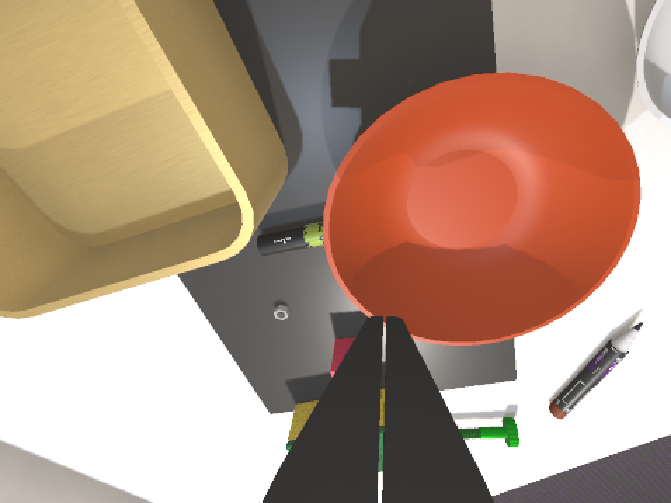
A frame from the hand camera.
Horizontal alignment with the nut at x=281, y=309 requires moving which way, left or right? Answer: I'm going with left.
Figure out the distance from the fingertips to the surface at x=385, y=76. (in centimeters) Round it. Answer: 13 cm.
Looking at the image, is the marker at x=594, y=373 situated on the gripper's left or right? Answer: Should be right.
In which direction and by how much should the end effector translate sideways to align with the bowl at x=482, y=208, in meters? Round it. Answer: 0.06 m to the right.
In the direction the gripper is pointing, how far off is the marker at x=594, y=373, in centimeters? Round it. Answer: About 11 cm along the axis.
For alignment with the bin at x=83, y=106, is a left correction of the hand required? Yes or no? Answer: Yes
